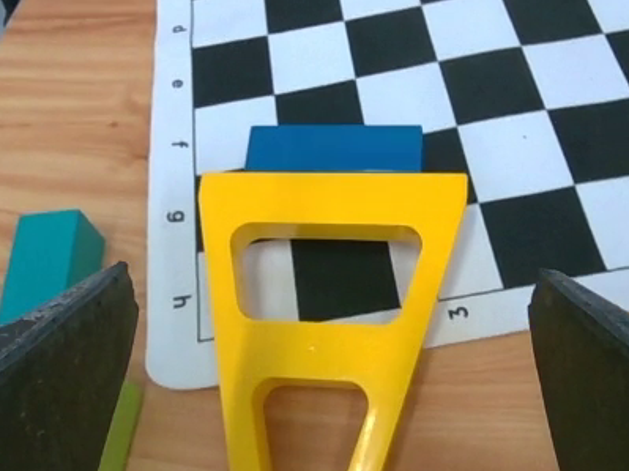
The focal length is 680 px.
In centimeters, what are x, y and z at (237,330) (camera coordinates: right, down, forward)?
(-2.5, 3.1, 22.6)

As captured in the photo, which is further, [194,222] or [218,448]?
[194,222]

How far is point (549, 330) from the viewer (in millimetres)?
136

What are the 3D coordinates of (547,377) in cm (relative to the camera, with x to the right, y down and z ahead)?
(4.7, 2.9, 13.8)

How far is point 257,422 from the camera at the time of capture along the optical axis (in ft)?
0.717

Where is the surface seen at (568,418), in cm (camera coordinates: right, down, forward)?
(4.7, 3.4, 12.5)

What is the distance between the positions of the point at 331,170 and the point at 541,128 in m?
0.093

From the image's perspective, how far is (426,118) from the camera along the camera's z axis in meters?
0.283

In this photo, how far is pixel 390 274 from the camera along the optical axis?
0.824 ft

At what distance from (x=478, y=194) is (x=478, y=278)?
0.036m

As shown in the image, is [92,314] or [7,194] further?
[7,194]

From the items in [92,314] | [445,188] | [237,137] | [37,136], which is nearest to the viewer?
[92,314]

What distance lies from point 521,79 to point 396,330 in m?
0.134

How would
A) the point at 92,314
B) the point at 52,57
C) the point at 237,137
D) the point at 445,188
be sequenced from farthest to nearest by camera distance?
1. the point at 52,57
2. the point at 237,137
3. the point at 445,188
4. the point at 92,314

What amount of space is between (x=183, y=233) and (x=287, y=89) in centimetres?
8.2

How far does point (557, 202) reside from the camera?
254 millimetres

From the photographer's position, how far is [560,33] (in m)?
0.294

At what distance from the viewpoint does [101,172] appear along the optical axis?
0.988ft

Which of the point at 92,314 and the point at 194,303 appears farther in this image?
the point at 194,303

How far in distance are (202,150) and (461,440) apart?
16.0 centimetres

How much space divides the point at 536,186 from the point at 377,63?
0.306 feet

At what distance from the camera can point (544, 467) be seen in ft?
0.694

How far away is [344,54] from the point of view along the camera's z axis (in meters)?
0.310
